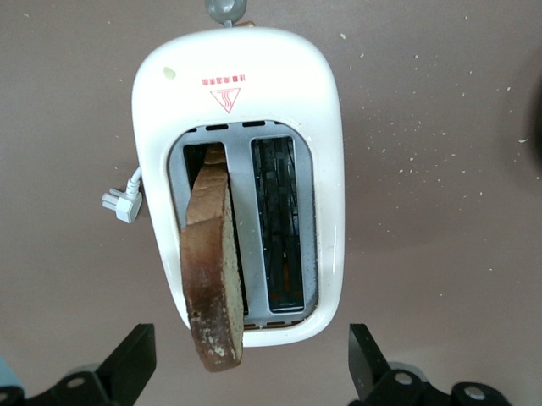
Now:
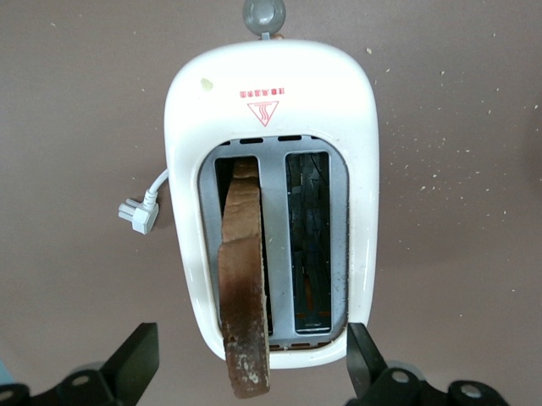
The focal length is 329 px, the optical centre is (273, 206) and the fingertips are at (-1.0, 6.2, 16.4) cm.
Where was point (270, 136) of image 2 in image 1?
[234, 122]
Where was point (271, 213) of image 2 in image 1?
[240, 197]
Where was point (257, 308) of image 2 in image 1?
[218, 284]
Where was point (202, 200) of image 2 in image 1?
[173, 187]
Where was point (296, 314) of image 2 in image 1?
[271, 294]
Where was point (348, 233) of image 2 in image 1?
[315, 215]
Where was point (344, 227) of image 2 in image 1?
[310, 209]
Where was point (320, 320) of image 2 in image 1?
[294, 300]
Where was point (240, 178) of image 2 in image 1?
[210, 164]
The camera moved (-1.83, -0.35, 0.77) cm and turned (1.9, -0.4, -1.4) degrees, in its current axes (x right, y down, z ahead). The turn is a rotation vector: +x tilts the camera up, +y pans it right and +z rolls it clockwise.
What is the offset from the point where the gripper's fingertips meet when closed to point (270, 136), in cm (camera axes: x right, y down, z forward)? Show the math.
Same point in image 1: (234, 122)
Lens distortion: small
Corrected for the turn = (234, 122) rotated by (-1.9, 0.4, 1.4) degrees = (239, 133)
Parallax in x = 239 - 270 = -31 px
Pixels from centre = 239 - 273 = -34 px
Depth = (focal length * move right - pixels from centre * move ahead) / parallax = (329 * (-1.83) - (-34) * 0.77) / (-31) = (-602.07 - (-26.18)) / (-31) = -575.89 / (-31) = 18.6 cm
Right of the camera = (x - centre x) * depth / focal length = (270 - 273) * 18.6 / 329 = -0.2 cm
Down from the camera = (y - centre y) * depth / focal length = (136 - 206) * 18.6 / 329 = -4.0 cm
From the fingertips = (right, down, depth) - fingertips = (-0.2, -4.0, 18.6) - (-1.0, 6.2, 16.4) = (0.8, -10.2, 2.2) cm
Is that point where the fingertips would close? no
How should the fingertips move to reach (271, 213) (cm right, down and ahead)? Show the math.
Same point in image 1: (240, 197)
Lens distortion: small
Corrected for the turn = (240, 197) rotated by (-1.9, 0.4, 1.4) degrees = (242, 207)
Parallax in x = 242 - 271 = -29 px
Pixels from centre = 242 - 273 = -31 px
Depth = (focal length * move right - pixels from centre * move ahead) / parallax = (329 * (-1.83) - (-31) * 0.77) / (-29) = (-602.07 - (-23.87)) / (-29) = -578.2 / (-29) = 19.9 cm
Right of the camera = (x - centre x) * depth / focal length = (271 - 273) * 19.9 / 329 = -0.1 cm
Down from the camera = (y - centre y) * depth / focal length = (213 - 206) * 19.9 / 329 = 0.4 cm
From the fingertips = (right, down, depth) - fingertips = (-0.1, 0.4, 19.9) - (-1.0, 6.2, 16.4) = (0.9, -5.8, 3.5) cm
Is that point where the fingertips would close? no
